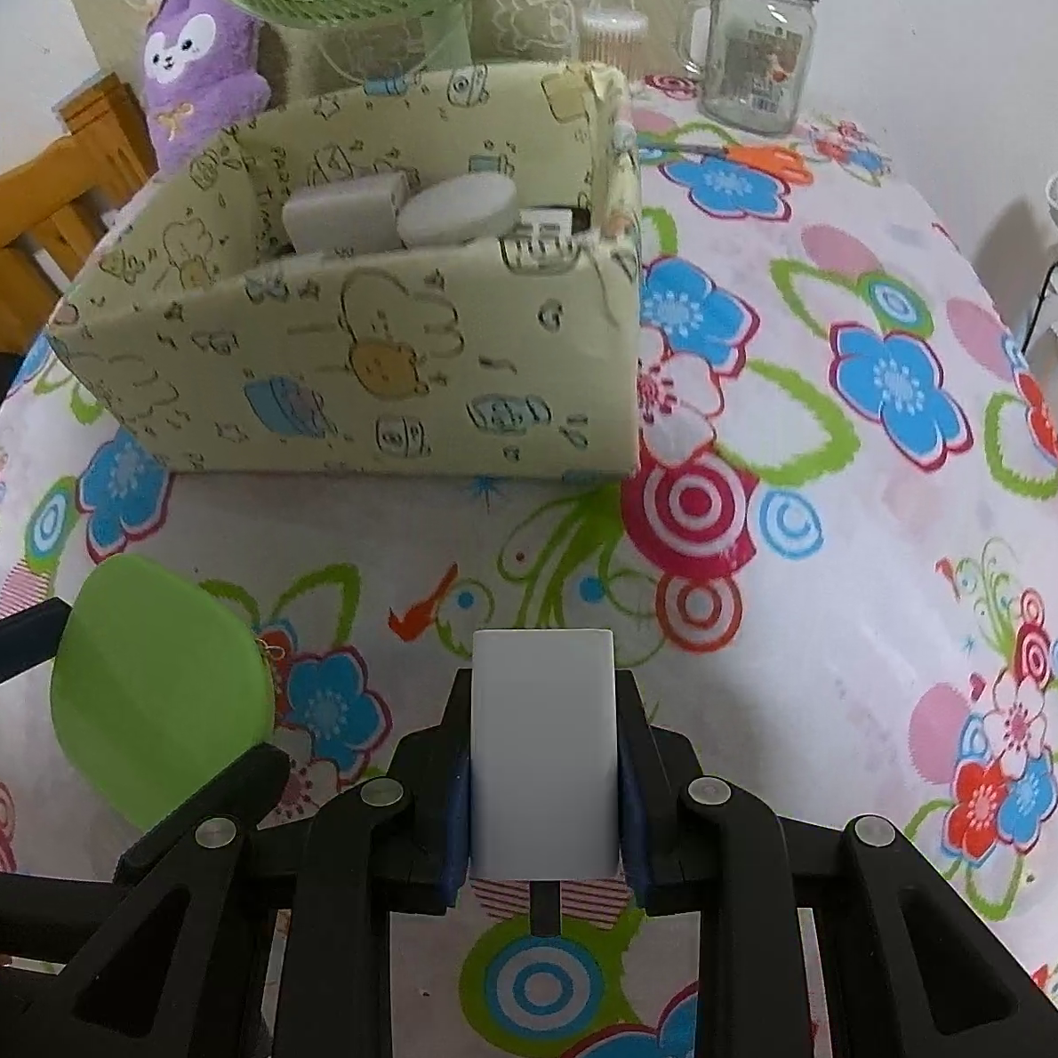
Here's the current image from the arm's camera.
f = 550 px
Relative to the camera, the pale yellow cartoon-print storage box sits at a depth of 0.13 m.
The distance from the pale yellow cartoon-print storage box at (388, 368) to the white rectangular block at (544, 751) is 0.10 m.
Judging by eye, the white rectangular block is 0.09 m from the camera.
